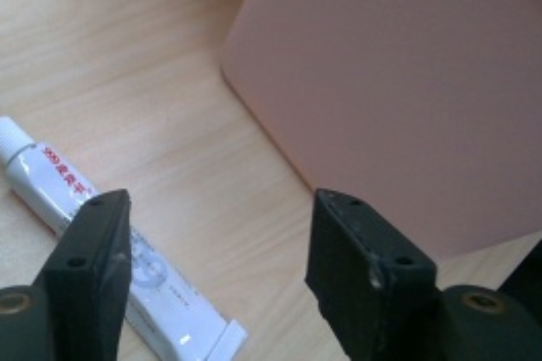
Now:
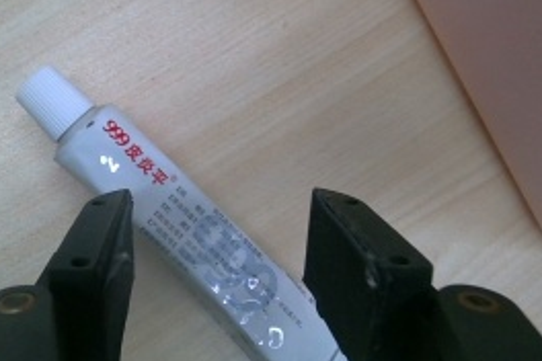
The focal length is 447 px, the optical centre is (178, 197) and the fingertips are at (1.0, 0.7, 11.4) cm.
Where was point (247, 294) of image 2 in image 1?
[143, 275]
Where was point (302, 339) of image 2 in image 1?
[191, 319]
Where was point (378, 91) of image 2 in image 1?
[234, 161]
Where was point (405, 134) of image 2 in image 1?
[255, 188]
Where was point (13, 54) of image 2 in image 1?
out of view
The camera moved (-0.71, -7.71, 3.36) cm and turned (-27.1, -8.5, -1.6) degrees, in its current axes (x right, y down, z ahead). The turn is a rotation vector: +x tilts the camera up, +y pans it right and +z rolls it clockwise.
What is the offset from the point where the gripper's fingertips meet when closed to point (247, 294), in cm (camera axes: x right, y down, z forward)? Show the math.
Same point in image 1: (143, 275)
Lens distortion: small
Corrected for the turn = (143, 275) rotated by (27.1, 8.5, 1.6) degrees = (212, 58)
Parallax in y = 58 - 294 = -236 px
Pixels from centre = 58 - 197 = -139 px
Depth = (focal length * move down - pixels from centre * move ahead) / parallax = (447 * (-7.71) - (-139) * 3.36) / (-236) = (-3446.37 - (-467.04)) / (-236) = -2979.33 / (-236) = 12.6 cm
Right of the camera = (x - centre x) * depth / focal length = (247 - 178) * 12.6 / 447 = 1.9 cm
Down from the camera = (y - centre y) * depth / focal length = (294 - 197) * 12.6 / 447 = 2.7 cm
From the fingertips = (right, down, depth) - fingertips = (1.9, 2.7, 12.6) - (1.0, 0.7, 11.4) = (0.9, 2.0, 1.2) cm
Between the fingers? no
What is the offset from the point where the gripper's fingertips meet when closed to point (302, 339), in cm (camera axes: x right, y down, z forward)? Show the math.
Same point in image 1: (191, 319)
Lens distortion: small
Corrected for the turn = (191, 319) rotated by (27.1, 8.5, 1.6) degrees = (258, 104)
Parallax in y = 104 - 339 = -235 px
Pixels from centre = 104 - 197 = -93 px
Depth = (focal length * move down - pixels from centre * move ahead) / parallax = (447 * (-7.71) - (-93) * 3.36) / (-235) = (-3446.37 - (-312.48)) / (-235) = -3133.89 / (-235) = 13.3 cm
Right of the camera = (x - centre x) * depth / focal length = (302 - 178) * 13.3 / 447 = 3.7 cm
Down from the camera = (y - centre y) * depth / focal length = (339 - 197) * 13.3 / 447 = 4.2 cm
From the fingertips = (right, down, depth) - fingertips = (3.7, 4.2, 13.3) - (1.0, 0.7, 11.4) = (2.7, 3.5, 1.9) cm
Between the fingers? no
